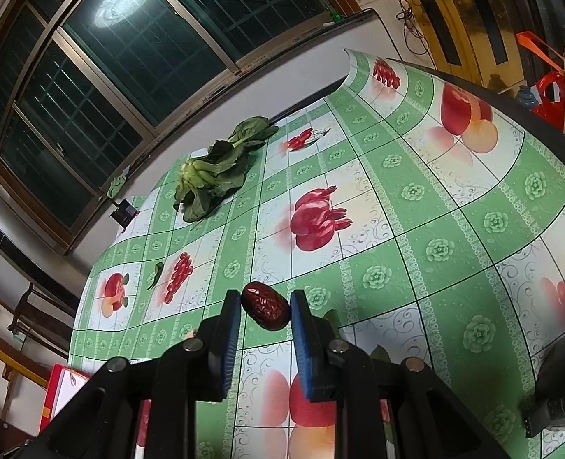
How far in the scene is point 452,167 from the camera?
0.184m

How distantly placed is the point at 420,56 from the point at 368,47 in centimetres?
29.6

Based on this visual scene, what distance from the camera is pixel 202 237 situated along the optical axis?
0.364 metres

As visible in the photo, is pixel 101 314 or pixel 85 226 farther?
pixel 85 226

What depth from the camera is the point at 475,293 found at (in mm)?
118

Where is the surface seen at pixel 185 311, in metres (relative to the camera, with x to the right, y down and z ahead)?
(-0.110, 0.094, 0.265)

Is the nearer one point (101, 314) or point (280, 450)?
point (280, 450)

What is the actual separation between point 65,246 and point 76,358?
1843 mm

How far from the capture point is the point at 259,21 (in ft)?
3.296

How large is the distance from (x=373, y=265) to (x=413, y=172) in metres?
0.104

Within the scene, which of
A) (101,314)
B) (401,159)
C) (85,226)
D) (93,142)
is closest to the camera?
(401,159)

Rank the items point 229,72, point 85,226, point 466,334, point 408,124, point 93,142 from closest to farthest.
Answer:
point 466,334 → point 408,124 → point 229,72 → point 93,142 → point 85,226

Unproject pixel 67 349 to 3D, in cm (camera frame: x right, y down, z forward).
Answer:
(-147.4, 83.7, 112.8)

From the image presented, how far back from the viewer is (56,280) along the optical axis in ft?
4.183

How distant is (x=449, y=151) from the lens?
19.3cm

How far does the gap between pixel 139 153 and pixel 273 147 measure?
124.5 centimetres

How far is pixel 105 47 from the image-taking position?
35.28 inches

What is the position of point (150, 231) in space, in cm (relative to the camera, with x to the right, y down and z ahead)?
(-25.3, 0.3, 44.1)

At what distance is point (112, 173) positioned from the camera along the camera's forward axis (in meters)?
1.412

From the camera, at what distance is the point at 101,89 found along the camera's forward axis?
99.6 cm

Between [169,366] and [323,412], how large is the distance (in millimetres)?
109

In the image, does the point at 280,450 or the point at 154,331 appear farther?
the point at 154,331

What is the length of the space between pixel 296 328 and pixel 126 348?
32.4 centimetres
